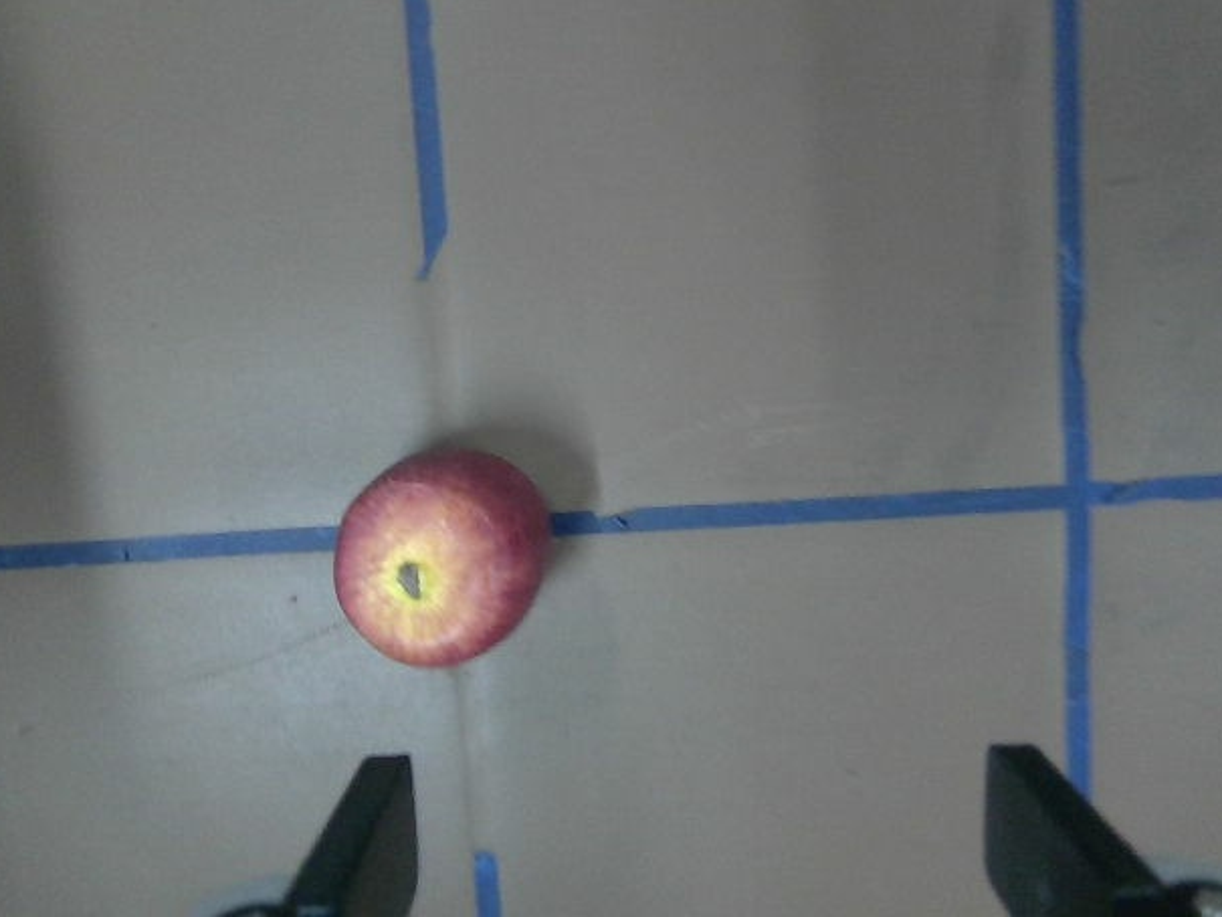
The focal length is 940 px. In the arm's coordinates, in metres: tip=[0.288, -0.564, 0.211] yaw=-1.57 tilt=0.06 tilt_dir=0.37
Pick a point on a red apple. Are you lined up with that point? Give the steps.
Red apple: pixel (447, 538)
Going straight down, the gripper lands at: (668, 547)
Gap right in the picture: about -0.075 m
Gap up in the picture: about 0.015 m
Picture right, in the arm's axes = (cos(yaw), sin(yaw)) = (cos(-1.57), sin(-1.57)) = (0.001, -1.000)
Picture up, in the arm's axes = (-sin(yaw), cos(yaw)) = (1.000, 0.001)
Move = gap right * picture right + gap up * picture up = -0.075 * (0.001, -1.000) + 0.015 * (1.000, 0.001) = (0.015, 0.075) m
New position = tip + move = (0.288, -0.564) + (0.015, 0.075) = (0.303, -0.489) m
Distance to move = sqrt(0.015^2 + 0.075^2) = 0.076 m
Lined up (within 0.02 m)? 0.076 >= 0.02, so no
